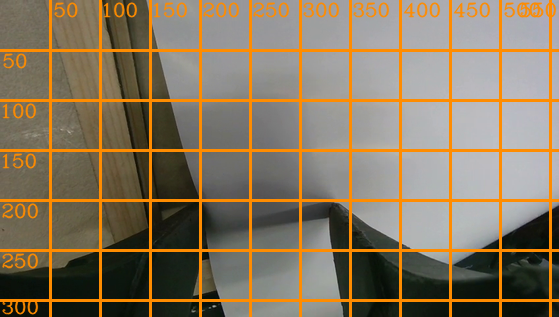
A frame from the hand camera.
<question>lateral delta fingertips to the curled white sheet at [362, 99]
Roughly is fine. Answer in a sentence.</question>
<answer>With respect to the gripper tips, the lateral displacement of the curled white sheet at [362, 99] is 0.05 m to the right.</answer>
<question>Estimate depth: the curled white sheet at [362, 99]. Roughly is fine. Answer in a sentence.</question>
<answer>Along the camera's viewing axis, the curled white sheet at [362, 99] is 0.14 m out.</answer>
